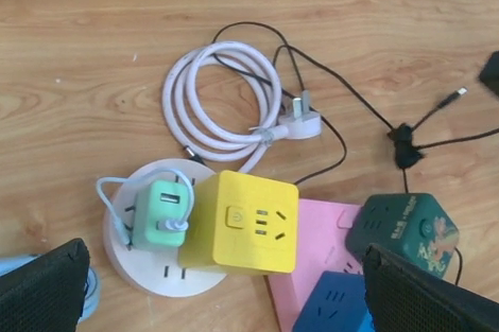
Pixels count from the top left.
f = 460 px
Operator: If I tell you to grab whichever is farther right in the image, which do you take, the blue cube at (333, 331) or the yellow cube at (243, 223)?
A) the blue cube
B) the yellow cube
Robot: A) the blue cube
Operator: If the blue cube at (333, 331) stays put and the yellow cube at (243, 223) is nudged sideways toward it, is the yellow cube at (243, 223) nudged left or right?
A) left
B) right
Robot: B) right
